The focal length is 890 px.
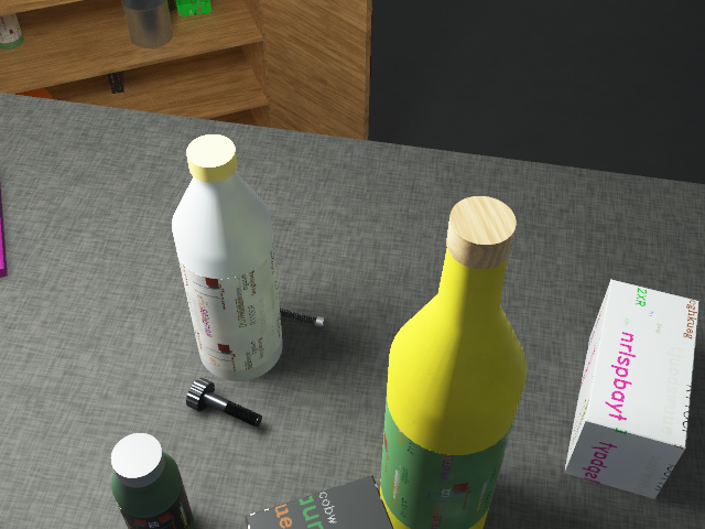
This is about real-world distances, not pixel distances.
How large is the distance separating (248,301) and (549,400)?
24.7 cm

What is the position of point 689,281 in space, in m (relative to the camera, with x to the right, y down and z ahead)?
(0.292, 0.015, 0.768)

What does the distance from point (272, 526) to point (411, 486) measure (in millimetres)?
147

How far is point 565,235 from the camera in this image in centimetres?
80.1

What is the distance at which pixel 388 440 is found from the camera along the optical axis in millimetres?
536

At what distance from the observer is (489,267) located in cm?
40.6

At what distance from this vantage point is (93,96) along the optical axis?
2022mm

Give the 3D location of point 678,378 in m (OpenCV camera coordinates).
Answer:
(0.225, 0.079, 0.614)

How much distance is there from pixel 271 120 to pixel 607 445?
1564mm

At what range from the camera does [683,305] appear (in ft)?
2.146

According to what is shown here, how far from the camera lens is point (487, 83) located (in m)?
2.351

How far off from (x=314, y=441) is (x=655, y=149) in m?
1.763

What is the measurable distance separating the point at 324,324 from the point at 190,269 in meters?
0.160

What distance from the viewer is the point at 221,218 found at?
1.889 feet

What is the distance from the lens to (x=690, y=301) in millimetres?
657

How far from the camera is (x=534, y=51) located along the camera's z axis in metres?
2.441

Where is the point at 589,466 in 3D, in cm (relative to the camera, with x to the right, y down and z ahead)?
(16.9, 14.4, 63.3)

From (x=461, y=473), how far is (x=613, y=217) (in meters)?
0.387
